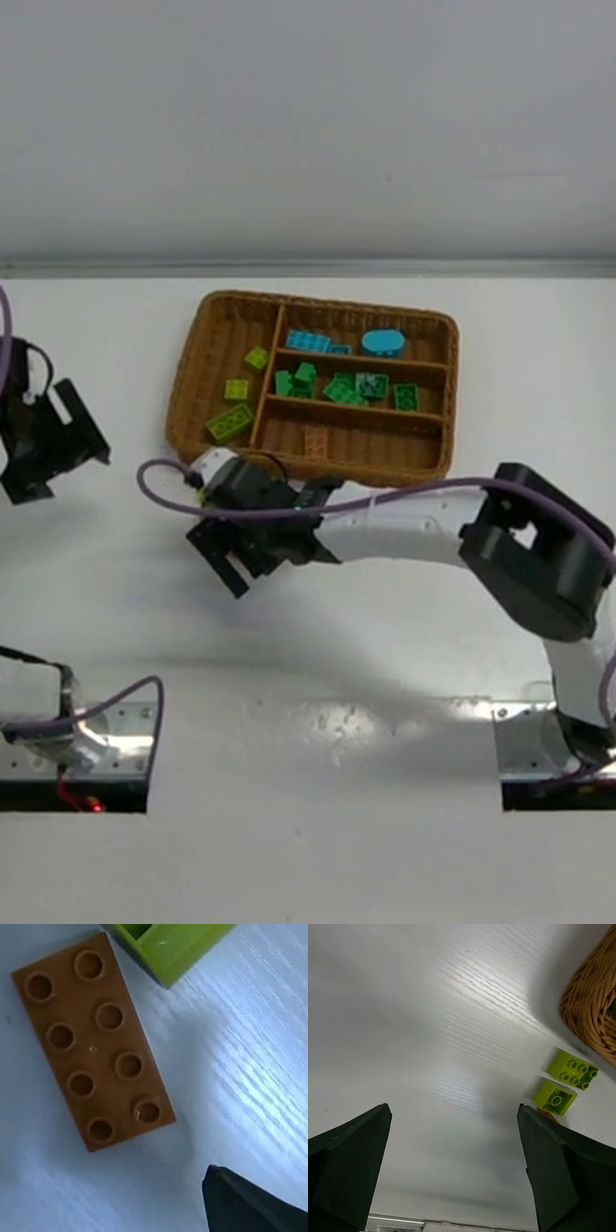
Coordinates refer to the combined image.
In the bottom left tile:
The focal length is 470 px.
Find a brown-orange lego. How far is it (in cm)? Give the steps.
Pixel: (94, 1042)
Endpoints: (57, 953), (134, 1137)
Apparent span = √((134 − 57)² + (1137 − 953)²) = 199 px
Physical span ≈ 6.2 cm
Distance = focal length × physical span ÷ apparent span = 470 × 6.2 ÷ 199 = 14.6 cm
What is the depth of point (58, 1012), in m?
0.145
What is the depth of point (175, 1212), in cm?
16.9
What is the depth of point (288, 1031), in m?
0.150
